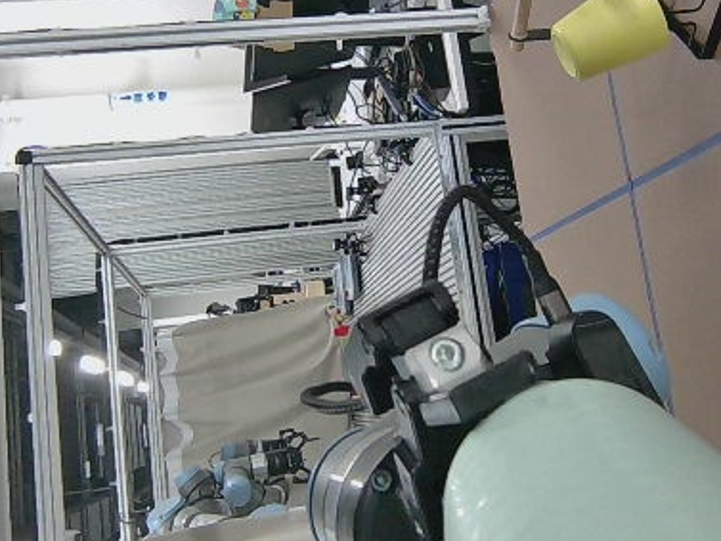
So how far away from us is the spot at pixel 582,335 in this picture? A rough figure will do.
About 12 in from the camera.
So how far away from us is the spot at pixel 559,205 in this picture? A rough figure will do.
About 50 in from the camera.
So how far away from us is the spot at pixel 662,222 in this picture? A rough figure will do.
About 38 in from the camera.
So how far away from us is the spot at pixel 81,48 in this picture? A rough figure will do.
About 55 in from the camera.
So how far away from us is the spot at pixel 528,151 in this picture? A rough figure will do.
About 53 in from the camera.
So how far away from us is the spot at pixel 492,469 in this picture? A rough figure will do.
About 8 in from the camera.
